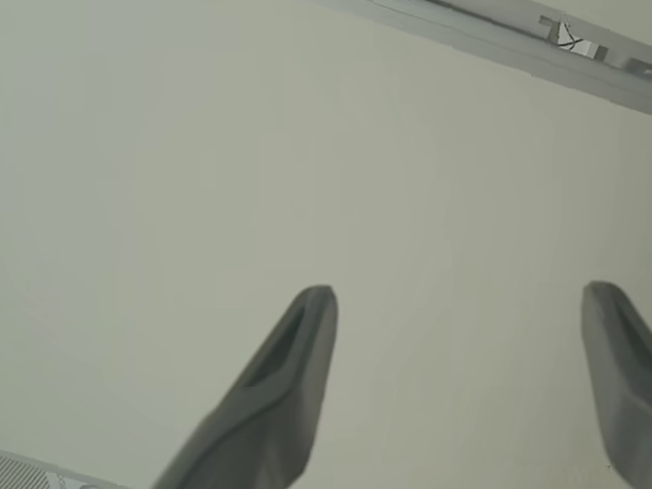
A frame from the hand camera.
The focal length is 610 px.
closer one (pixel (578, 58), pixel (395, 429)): pixel (578, 58)
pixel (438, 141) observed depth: 711 mm
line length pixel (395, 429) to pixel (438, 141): 488 mm
